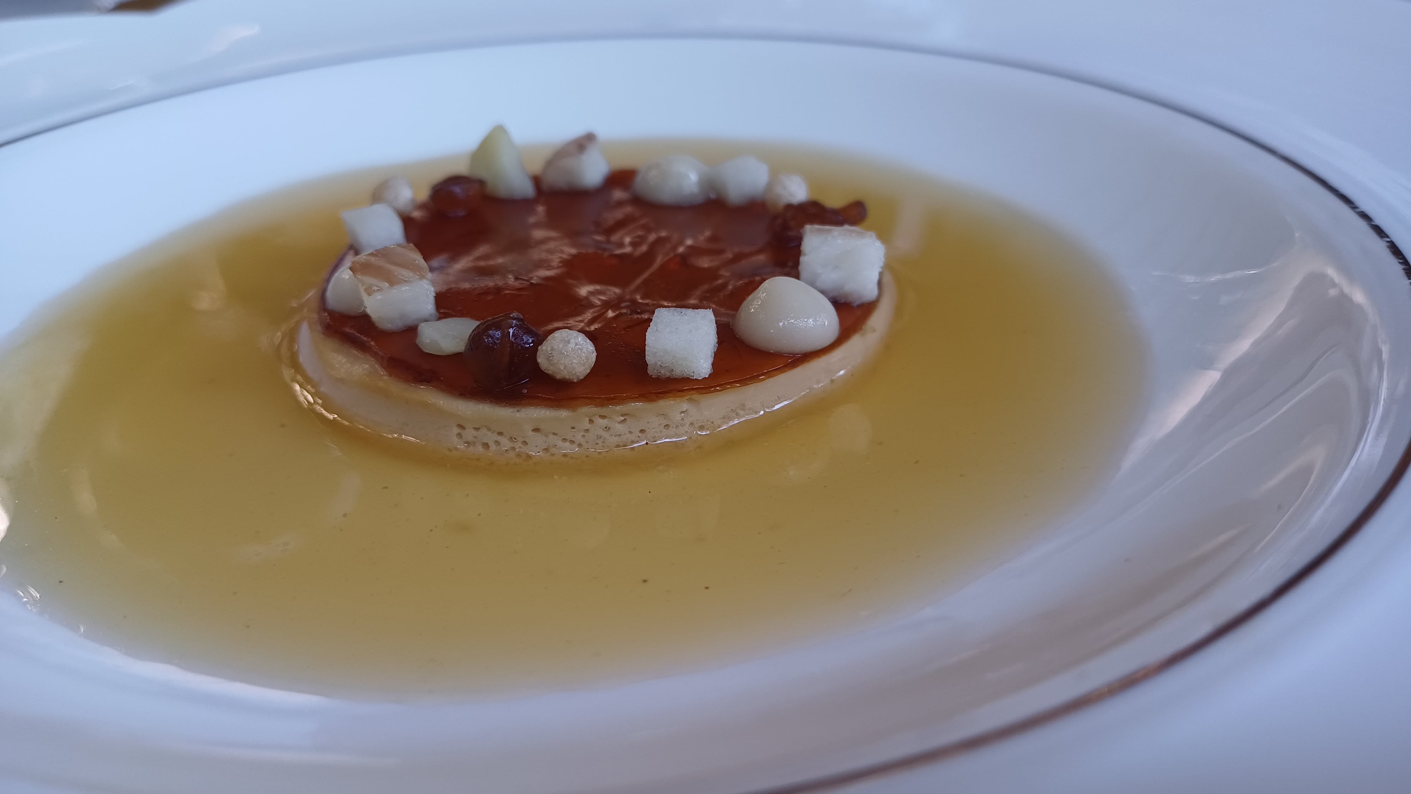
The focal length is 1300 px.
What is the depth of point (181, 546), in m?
0.140
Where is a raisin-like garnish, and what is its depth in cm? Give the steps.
Position in the image: (813, 218)
Endpoints: (772, 228), (867, 208)
Size in pixels = sqrt((867 - 772)^2 + (228 - 208)^2) = 97 px
Real size ≈ 1.3 cm
Distance = focal length * real size / size in pixels = 1300 * 1.3 / 97 = 17.4 cm
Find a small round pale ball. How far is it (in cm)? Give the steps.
Position in the image: (786, 318)
Endpoints: (736, 315), (837, 321)
Size in pixels = sqrt((837 - 736)^2 + (321 - 315)^2) = 101 px
Real size ≈ 1.2 cm
Distance = focal length * real size / size in pixels = 1300 * 1.2 / 101 = 15.4 cm
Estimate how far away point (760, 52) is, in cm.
22.4
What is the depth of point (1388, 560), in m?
0.101
